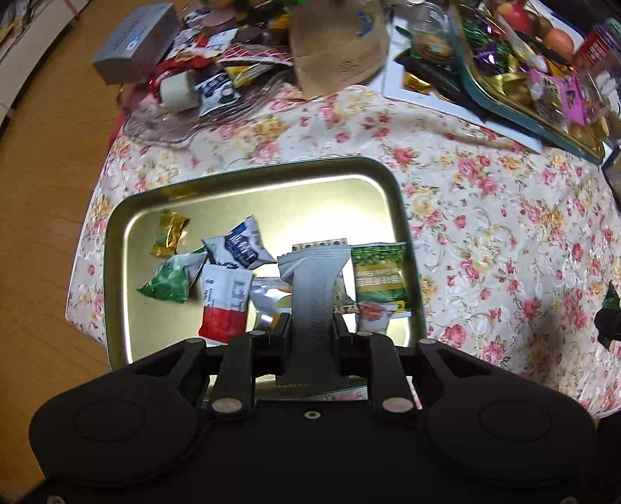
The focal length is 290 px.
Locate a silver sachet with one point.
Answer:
[312,279]

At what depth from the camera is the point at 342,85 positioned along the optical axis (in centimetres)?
29.0

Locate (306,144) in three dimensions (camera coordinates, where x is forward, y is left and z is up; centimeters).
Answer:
(28.9, 0.7, 11.3)

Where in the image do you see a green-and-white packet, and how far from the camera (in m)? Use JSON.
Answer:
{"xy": [170, 280], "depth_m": 0.242}

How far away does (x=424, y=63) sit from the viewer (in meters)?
0.283

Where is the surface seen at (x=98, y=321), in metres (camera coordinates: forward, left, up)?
(0.261, 0.252, -0.081)

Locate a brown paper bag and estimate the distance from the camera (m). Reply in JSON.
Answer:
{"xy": [333, 42], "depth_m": 0.248}

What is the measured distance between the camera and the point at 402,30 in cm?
27.1

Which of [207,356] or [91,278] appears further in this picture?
[91,278]

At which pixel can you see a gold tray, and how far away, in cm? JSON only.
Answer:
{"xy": [116, 240], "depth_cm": 26.4}

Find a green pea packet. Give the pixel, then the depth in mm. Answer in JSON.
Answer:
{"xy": [382, 277], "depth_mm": 256}

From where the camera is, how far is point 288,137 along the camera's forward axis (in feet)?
0.932

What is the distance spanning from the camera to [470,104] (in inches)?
10.80

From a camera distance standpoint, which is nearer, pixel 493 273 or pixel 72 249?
pixel 493 273

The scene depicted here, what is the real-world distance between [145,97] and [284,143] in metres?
0.224

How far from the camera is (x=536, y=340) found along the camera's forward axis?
0.249 m

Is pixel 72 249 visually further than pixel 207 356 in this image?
Yes

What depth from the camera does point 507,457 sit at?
0.035 meters

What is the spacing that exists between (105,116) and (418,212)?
3.202 feet

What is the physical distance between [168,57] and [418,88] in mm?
345

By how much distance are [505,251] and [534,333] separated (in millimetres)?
104

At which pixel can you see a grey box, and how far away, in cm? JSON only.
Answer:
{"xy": [136, 42], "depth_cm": 23.7}

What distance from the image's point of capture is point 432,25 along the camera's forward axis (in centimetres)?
27.5
